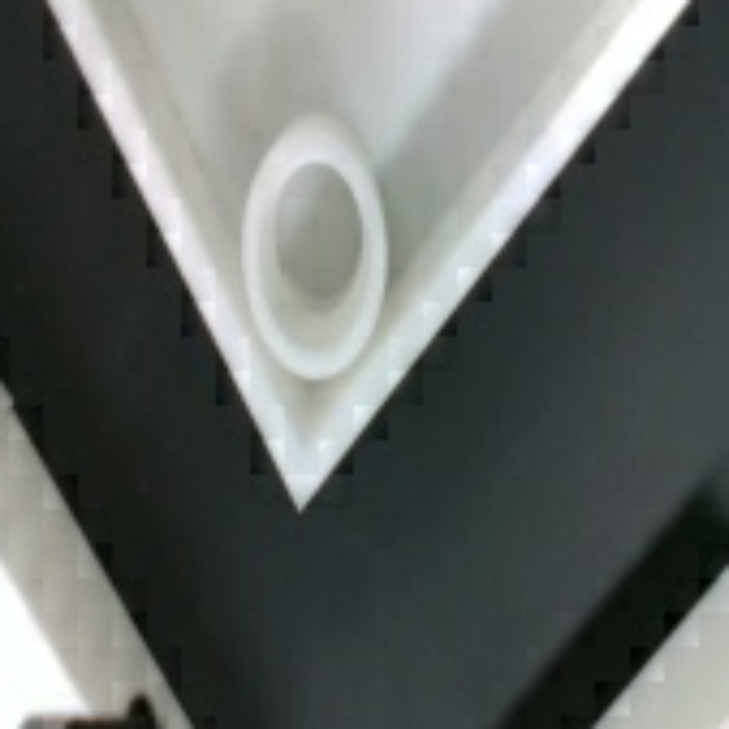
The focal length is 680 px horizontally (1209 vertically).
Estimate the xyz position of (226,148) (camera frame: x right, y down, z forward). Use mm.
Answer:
(-36, -31, 179)

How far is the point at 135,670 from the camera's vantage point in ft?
0.605

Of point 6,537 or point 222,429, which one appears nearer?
point 6,537

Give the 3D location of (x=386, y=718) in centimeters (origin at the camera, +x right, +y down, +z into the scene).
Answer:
(0.7, 6.0, 20.4)

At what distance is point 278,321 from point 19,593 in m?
0.072

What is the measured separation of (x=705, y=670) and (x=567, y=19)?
0.104 metres

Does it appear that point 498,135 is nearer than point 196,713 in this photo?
Yes

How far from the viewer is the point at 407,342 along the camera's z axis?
17.4cm

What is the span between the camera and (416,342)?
173 millimetres

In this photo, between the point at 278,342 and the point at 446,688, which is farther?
the point at 446,688

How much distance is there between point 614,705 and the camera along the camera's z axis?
0.649 feet

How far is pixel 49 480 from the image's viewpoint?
0.186m

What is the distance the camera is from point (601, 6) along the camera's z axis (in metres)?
0.173

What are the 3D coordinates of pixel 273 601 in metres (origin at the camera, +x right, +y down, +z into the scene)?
(-0.026, 0.039, 0.198)

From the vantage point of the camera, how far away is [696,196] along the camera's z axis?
0.181 meters

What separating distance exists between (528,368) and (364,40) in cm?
6.7

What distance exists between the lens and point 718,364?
18.8cm

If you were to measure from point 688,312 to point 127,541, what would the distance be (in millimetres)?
161

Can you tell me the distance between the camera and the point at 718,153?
180 mm

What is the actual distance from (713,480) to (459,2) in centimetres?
10.6

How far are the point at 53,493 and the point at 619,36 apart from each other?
0.507 ft
